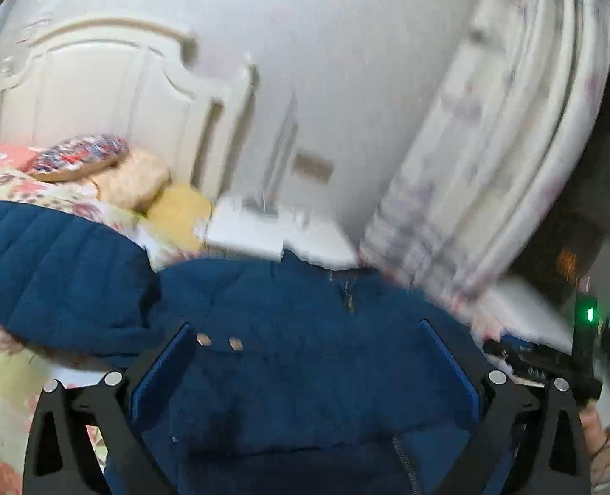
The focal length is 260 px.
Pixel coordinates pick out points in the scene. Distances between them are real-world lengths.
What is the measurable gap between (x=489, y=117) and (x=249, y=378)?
3.320 feet

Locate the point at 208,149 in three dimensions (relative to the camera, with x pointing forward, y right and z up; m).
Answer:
(0.925, -0.377, 0.382)

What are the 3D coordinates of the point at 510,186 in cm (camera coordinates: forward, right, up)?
(50.6, 52.6, 15.9)

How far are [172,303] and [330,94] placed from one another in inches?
38.59

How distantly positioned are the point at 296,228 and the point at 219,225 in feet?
0.964

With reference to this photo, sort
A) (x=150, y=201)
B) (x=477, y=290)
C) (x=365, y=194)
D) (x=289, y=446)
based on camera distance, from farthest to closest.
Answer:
(x=365, y=194) → (x=150, y=201) → (x=477, y=290) → (x=289, y=446)

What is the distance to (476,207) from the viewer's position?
0.678 metres

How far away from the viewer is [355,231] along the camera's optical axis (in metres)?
1.273

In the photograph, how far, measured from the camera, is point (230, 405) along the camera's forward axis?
0.189 metres

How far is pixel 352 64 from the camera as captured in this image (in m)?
0.865

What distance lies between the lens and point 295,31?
0.759 meters

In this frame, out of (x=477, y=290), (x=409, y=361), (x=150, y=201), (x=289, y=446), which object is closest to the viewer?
(x=289, y=446)

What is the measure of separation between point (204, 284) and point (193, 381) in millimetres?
142

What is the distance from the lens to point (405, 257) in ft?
3.077

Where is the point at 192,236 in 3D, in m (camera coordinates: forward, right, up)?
(0.724, -0.330, 0.032)

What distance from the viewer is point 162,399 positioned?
70mm

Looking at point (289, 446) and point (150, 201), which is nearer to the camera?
point (289, 446)

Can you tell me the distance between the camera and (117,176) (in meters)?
0.633

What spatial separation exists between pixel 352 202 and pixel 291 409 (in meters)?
1.077

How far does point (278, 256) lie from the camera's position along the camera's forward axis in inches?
30.38

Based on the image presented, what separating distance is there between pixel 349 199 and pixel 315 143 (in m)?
0.308

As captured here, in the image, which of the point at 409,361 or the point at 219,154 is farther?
the point at 219,154

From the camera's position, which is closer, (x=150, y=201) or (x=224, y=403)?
(x=224, y=403)
